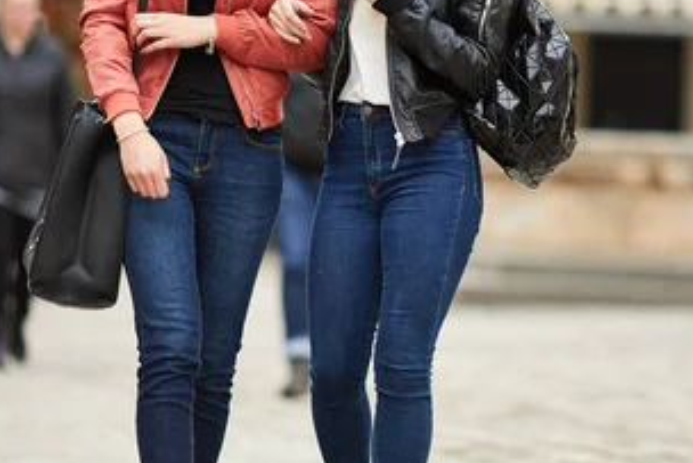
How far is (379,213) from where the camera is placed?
646 centimetres

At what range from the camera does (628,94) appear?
3271cm

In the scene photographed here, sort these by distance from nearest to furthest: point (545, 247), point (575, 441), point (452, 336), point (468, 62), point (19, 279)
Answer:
point (468, 62), point (575, 441), point (19, 279), point (452, 336), point (545, 247)

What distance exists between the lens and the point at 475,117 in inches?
253

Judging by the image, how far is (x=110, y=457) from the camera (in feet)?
32.7

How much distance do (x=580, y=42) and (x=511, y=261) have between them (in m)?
13.0

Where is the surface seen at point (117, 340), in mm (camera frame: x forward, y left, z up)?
(16304, 1205, -575)

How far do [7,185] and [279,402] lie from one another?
6.70ft

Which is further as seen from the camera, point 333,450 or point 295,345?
point 295,345

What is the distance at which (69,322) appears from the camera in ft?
58.9

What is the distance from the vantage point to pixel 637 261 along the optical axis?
20293 mm

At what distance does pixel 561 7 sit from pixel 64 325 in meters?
12.5

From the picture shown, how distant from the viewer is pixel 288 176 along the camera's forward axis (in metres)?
12.3

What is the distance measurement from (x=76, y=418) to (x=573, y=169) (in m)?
9.18

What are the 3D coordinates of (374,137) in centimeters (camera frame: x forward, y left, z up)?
(639, -6, 19)

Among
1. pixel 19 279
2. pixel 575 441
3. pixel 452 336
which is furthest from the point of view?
pixel 452 336

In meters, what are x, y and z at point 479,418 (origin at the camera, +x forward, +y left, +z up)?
(11.85, -0.51, -0.72)

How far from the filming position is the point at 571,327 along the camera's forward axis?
17966mm

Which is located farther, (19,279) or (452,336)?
(452,336)

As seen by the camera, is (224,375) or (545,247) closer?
(224,375)

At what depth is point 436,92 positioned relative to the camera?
20.9 feet

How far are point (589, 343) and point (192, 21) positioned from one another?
1034 centimetres

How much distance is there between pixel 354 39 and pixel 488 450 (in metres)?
4.32
